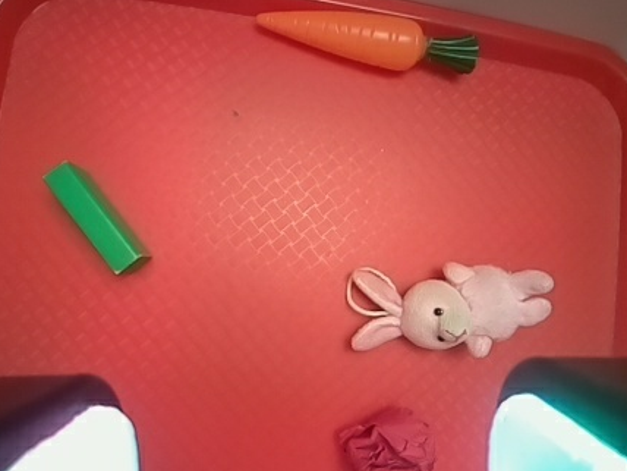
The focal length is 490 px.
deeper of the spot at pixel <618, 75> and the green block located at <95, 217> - The spot at pixel <618, 75>.
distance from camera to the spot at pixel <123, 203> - 0.261 m.
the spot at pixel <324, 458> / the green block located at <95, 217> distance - 0.179 m.
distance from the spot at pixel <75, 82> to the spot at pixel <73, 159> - 0.043 m.
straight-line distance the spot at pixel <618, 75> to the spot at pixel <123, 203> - 0.312 m.
